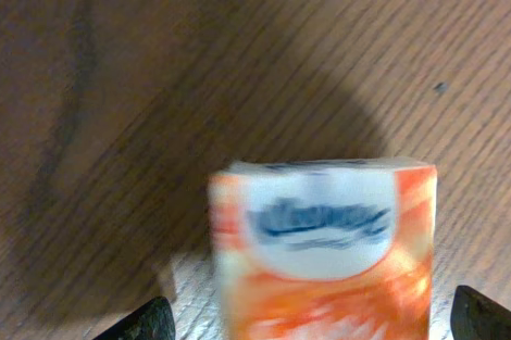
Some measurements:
what move, relative to the hand itself, reaches the packet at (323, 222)
(in cm)
Move 0.4 cm right, 3.2 cm up and 0.2 cm back.

